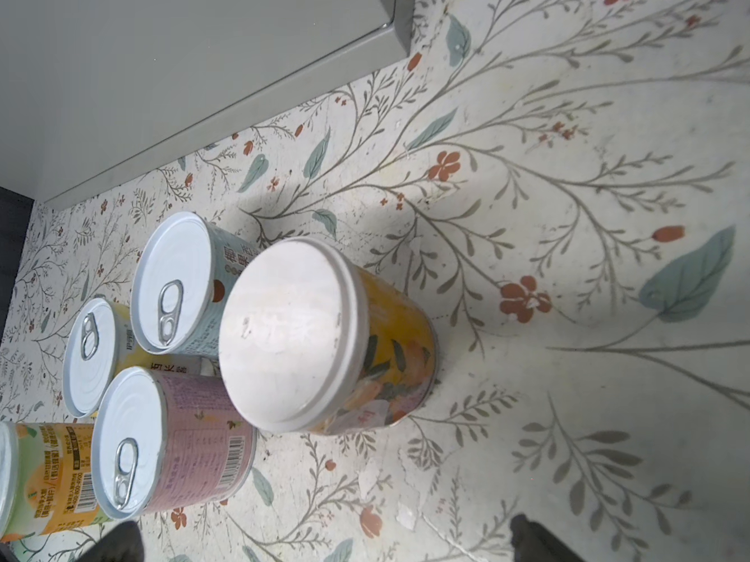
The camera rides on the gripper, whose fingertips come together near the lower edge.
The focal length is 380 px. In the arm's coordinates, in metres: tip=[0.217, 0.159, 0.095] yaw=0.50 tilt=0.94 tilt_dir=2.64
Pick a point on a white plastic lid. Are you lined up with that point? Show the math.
White plastic lid: pixel (295, 314)
Spot straight below the gripper: (443, 503)
Error right in the picture ≈ -0.019 m
Error up in the picture ≈ 0.062 m
Picture right, in the arm's axes = (cos(yaw), sin(yaw)) = (cos(0.50), sin(0.50)) = (0.878, 0.479)
Picture up, in the arm's axes = (-sin(yaw), cos(yaw)) = (-0.479, 0.878)
Move = error right · picture right + error up · picture up = -0.019 · (0.878, 0.479) + 0.062 · (-0.479, 0.878) = (-0.046, 0.045) m
Target = tip + move = (0.217, 0.159) + (-0.046, 0.045) = (0.171, 0.204) m
Length of the move = √((-0.046)² + 0.045²) = 0.064 m
Lined up (within 0.02 m)? 0.064 ≥ 0.02, so no
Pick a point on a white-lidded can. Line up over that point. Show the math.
White-lidded can: pixel (194, 258)
Spot straight below the gripper: (443, 503)
Error right in the picture ≈ -0.102 m
Error up in the picture ≈ 0.111 m
Picture right, in the arm's axes = (cos(yaw), sin(yaw)) = (cos(0.50), sin(0.50)) = (0.878, 0.479)
Picture up, in the arm's axes = (-sin(yaw), cos(yaw)) = (-0.479, 0.878)
Move = error right · picture right + error up · picture up = -0.102 · (0.878, 0.479) + 0.111 · (-0.479, 0.878) = (-0.143, 0.049) m
Target = tip + move = (0.217, 0.159) + (-0.143, 0.049) = (0.074, 0.208) m
Length of the move = √((-0.143)² + 0.049²) = 0.151 m
Lined up already (within 0.02 m)? 0.151 ≥ 0.02, so no
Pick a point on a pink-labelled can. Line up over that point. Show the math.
Pink-labelled can: pixel (172, 438)
Spot straight below the gripper: (443, 503)
Error right in the picture ≈ -0.115 m
Error up in the picture ≈ 0.025 m
Picture right, in the arm's axes = (cos(yaw), sin(yaw)) = (cos(0.50), sin(0.50)) = (0.878, 0.479)
Picture up, in the arm's axes = (-sin(yaw), cos(yaw)) = (-0.479, 0.878)
Move = error right · picture right + error up · picture up = -0.115 · (0.878, 0.479) + 0.025 · (-0.479, 0.878) = (-0.113, -0.033) m
Target = tip + move = (0.217, 0.159) + (-0.113, -0.033) = (0.104, 0.126) m
Length of the move = √((-0.113)² + (-0.033)²) = 0.118 m
Lined up already (within 0.02 m)? 0.118 ≥ 0.02, so no
